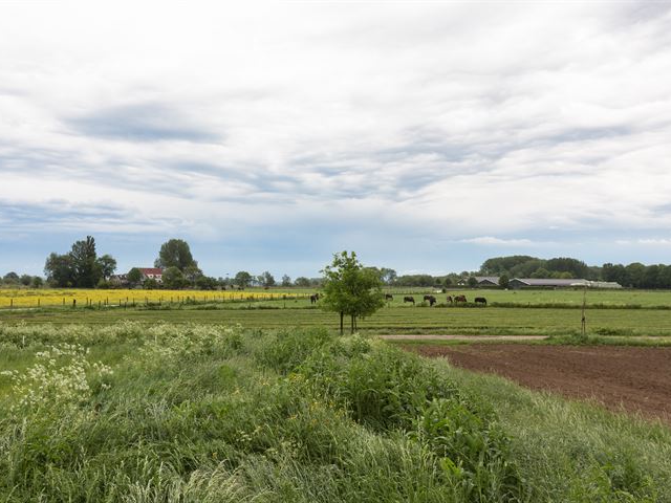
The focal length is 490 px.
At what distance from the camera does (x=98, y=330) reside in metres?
24.1

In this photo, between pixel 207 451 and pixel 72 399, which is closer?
pixel 207 451

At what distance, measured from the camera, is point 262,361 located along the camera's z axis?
42.3 ft

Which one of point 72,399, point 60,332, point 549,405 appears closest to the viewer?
point 72,399

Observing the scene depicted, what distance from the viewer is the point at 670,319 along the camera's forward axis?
43.4 meters

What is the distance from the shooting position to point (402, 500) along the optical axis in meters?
4.50

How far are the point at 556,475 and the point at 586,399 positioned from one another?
25.6ft

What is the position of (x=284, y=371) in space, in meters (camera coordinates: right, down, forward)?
(-1.24, 2.94, 11.99)

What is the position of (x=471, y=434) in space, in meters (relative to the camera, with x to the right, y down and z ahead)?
(1.56, 2.11, 5.63)

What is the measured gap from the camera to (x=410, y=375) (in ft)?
29.6

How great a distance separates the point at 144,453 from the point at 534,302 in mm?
71977

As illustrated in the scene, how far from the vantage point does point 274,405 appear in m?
6.98

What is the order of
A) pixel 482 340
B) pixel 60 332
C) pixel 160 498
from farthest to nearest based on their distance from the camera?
pixel 482 340, pixel 60 332, pixel 160 498

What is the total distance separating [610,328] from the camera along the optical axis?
31982mm

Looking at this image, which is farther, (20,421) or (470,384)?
(470,384)

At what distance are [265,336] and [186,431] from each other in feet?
36.0

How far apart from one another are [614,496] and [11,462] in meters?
6.34

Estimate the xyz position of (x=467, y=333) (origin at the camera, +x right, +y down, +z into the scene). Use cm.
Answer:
(858, 539, 3194)

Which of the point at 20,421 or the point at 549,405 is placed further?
the point at 549,405

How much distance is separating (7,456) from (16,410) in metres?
1.91

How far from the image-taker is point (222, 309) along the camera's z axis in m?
55.2

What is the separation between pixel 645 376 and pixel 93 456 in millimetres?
19046

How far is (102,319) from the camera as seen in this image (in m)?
42.2
